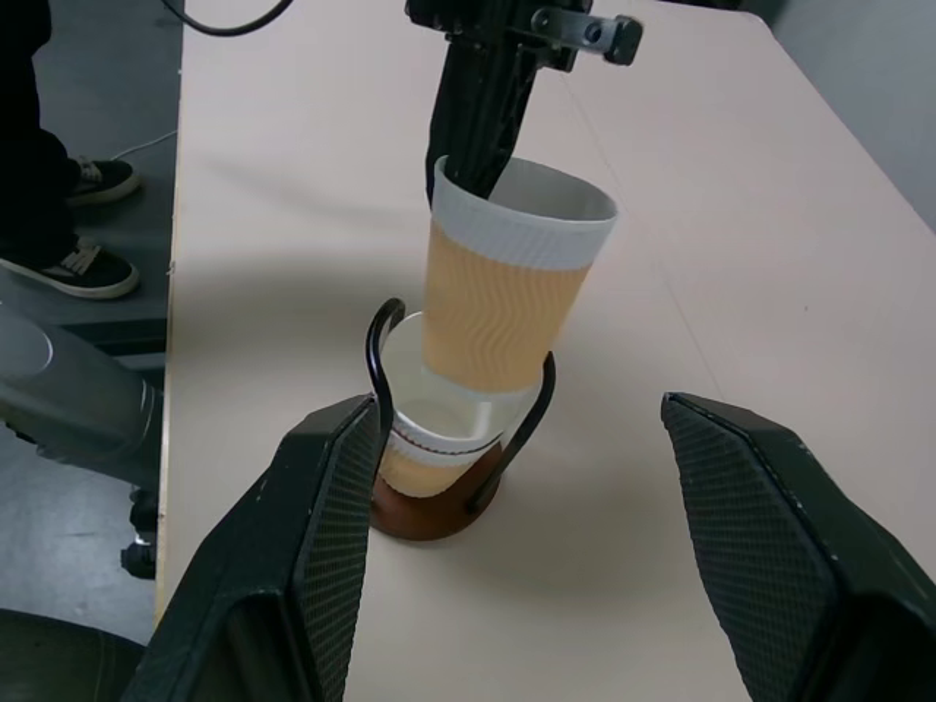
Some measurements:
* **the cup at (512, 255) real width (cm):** 6
